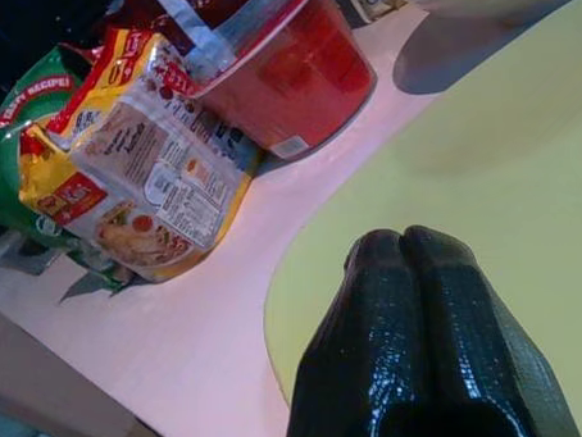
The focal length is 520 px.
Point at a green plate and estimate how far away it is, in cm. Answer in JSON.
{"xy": [562, 130], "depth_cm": 21.8}
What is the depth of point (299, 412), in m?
0.067
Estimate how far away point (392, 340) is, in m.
0.065
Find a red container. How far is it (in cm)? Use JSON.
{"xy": [305, 78], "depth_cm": 35.9}
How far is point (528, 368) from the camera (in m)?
0.064
